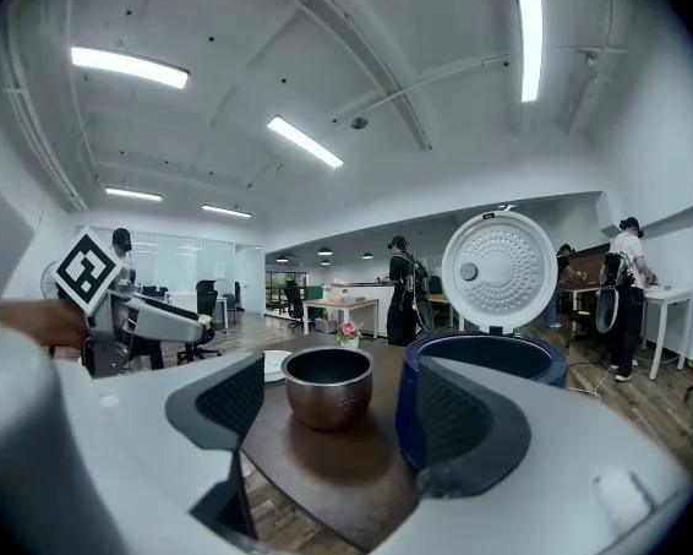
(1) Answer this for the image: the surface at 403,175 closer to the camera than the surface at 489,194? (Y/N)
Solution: N
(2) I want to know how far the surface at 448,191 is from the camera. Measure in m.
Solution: Looks like 2.57m.
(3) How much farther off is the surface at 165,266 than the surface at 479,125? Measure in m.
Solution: Roughly 1.55m.
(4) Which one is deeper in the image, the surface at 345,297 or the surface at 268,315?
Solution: The surface at 268,315 is deeper.
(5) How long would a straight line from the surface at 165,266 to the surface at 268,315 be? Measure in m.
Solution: 3.31m
